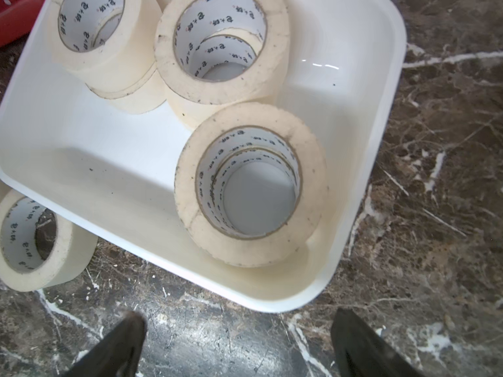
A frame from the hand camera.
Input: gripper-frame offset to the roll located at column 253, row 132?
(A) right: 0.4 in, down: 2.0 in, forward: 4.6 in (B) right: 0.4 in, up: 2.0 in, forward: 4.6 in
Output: (B) right: 0.4 in, up: 2.0 in, forward: 4.6 in
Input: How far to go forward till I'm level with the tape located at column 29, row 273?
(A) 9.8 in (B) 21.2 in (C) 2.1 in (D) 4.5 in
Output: (D) 4.5 in
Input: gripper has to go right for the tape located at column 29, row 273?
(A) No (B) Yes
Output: (A) No
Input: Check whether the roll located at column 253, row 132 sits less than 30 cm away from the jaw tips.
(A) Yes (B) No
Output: (A) Yes
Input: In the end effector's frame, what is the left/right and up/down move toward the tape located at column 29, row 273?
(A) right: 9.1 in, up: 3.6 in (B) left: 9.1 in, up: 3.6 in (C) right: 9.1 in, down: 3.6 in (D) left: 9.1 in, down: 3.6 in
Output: (D) left: 9.1 in, down: 3.6 in
